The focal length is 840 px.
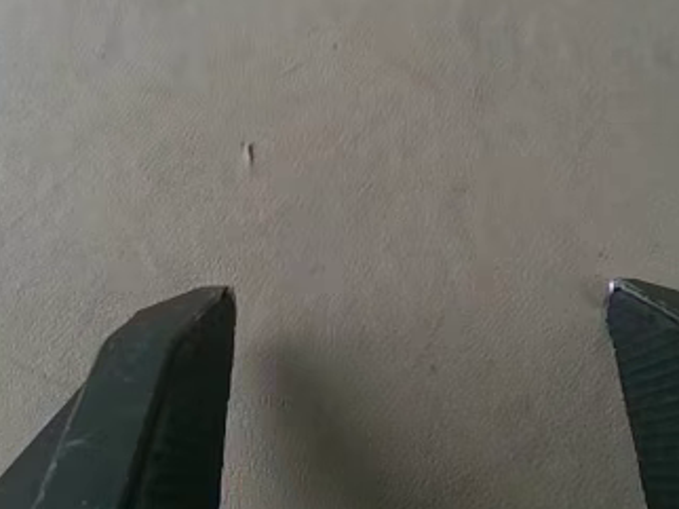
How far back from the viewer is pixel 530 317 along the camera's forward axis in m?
0.107

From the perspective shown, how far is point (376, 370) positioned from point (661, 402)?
3.4 centimetres

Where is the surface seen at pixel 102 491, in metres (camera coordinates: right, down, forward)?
(-0.018, 0.018, 0.063)

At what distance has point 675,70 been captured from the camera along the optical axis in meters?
0.123

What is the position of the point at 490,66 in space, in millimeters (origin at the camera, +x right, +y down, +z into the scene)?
(23, -28, 125)

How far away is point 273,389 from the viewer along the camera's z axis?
4.13 inches

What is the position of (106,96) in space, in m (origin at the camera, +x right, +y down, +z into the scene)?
(-0.035, -0.024, 0.126)

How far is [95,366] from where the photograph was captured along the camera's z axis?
0.266 feet

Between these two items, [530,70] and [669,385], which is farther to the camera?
[530,70]

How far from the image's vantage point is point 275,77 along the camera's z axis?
126 mm

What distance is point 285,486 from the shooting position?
0.325ft

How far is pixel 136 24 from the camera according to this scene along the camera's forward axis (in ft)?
0.432

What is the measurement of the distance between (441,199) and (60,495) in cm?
6.9

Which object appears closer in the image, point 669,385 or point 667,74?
point 669,385

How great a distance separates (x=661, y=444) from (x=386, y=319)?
1.42 inches

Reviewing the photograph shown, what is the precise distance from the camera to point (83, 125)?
12.4cm

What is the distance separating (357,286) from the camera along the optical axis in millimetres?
111

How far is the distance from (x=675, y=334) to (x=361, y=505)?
0.040m

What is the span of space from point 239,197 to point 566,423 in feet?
0.175

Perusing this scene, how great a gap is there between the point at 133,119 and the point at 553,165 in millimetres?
61
